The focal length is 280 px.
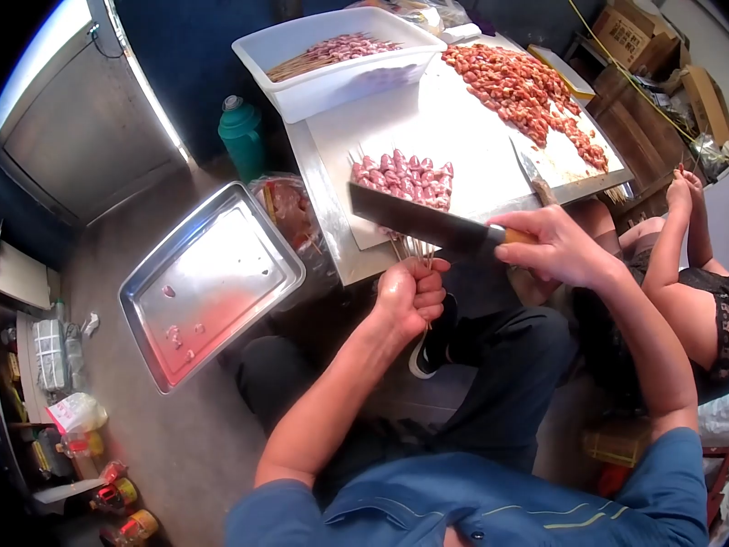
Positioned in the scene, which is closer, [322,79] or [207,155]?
[322,79]

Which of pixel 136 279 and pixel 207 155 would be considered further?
pixel 207 155

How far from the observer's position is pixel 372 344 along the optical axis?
0.300m

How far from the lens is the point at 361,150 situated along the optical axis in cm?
41.2

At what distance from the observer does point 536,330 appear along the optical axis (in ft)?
1.208

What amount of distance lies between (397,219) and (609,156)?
664 millimetres

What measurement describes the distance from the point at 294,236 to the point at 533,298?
774 millimetres

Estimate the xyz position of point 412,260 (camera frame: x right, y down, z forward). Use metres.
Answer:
(0.058, -0.016, 0.338)

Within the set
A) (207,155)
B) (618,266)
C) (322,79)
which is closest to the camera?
(618,266)

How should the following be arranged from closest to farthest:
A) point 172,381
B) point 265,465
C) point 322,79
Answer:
point 265,465 → point 322,79 → point 172,381

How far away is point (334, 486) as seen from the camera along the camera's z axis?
29.1 cm

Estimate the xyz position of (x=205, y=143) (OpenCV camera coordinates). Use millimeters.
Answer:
(-650, -522, 905)

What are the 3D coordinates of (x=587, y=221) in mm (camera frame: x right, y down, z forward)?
(544, -135, 518)

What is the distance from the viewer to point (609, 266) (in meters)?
0.188

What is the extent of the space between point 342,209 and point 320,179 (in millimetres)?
64

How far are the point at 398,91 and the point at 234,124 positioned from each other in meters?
0.491

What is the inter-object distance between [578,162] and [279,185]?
70.7 cm

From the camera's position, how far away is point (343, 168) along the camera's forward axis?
41.3 cm

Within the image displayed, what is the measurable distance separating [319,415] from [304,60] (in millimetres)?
669

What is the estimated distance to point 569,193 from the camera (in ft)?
1.383

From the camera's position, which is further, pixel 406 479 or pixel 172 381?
pixel 172 381

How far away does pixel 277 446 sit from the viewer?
26.4 centimetres

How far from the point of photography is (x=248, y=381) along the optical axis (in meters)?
0.329
